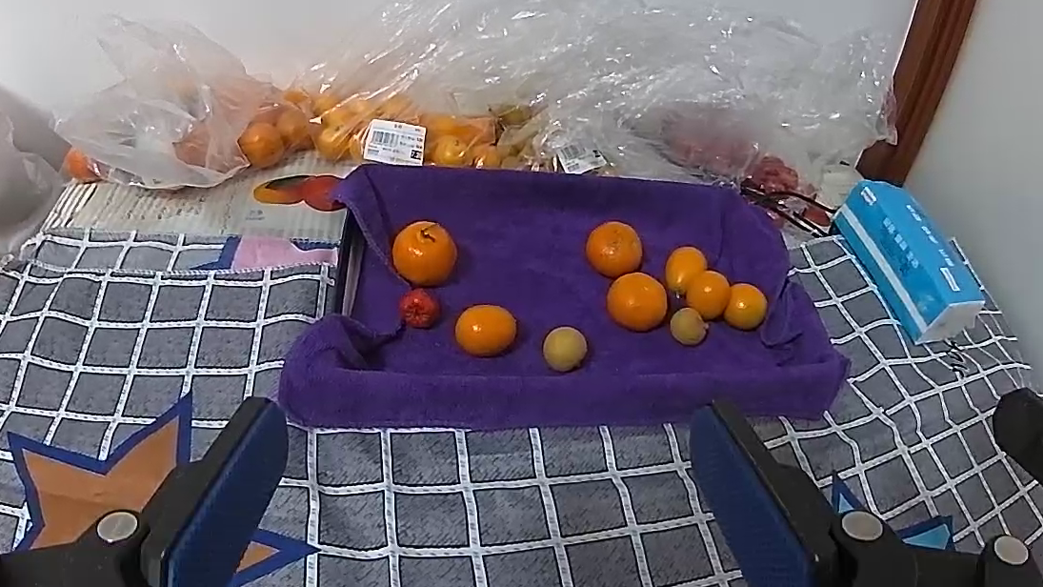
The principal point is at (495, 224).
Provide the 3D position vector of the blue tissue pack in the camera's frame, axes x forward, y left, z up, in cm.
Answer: (38.9, -36.4, -2.7)
